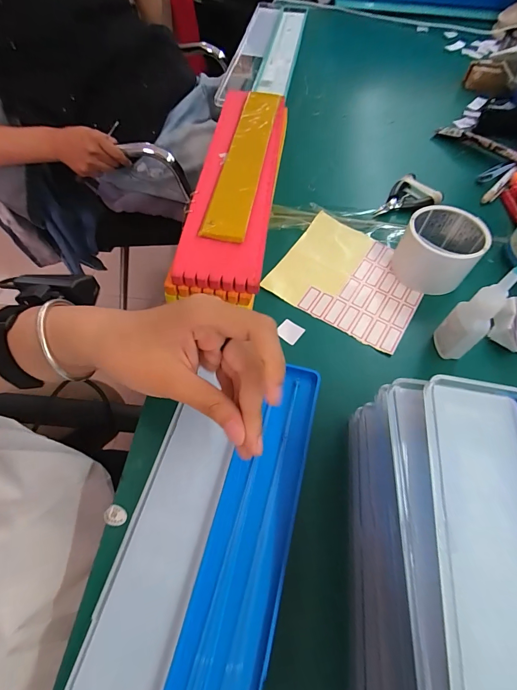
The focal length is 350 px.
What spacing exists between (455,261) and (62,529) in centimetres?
44.6

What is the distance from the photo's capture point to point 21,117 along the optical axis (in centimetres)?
64.1

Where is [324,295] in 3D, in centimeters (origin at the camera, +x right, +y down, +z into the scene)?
(6.8, -5.1, 35.6)

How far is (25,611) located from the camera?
0.836 ft

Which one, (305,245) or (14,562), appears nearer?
(14,562)

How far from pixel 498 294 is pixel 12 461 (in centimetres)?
44.7

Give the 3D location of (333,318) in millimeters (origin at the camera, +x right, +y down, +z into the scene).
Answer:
(74, -26, 341)

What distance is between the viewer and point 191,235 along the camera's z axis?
0.33 metres

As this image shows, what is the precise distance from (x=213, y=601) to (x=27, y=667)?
13.6 cm

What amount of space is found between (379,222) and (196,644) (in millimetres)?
435

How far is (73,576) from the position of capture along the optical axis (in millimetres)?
279

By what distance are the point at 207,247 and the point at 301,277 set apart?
0.10 meters

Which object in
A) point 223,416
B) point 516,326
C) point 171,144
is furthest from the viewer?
point 171,144

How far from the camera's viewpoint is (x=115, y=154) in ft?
2.03

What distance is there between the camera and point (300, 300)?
13.84 inches

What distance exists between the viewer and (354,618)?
0.22 m

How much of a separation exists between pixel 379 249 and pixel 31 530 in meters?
0.43

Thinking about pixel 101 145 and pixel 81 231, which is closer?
pixel 101 145

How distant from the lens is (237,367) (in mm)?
217

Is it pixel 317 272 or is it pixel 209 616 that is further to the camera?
pixel 317 272

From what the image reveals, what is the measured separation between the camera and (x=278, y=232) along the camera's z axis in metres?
0.41

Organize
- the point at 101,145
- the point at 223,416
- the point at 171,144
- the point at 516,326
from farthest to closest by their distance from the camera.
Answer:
the point at 171,144 → the point at 101,145 → the point at 516,326 → the point at 223,416

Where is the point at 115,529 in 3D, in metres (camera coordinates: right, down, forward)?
(-0.101, 0.130, 0.243)
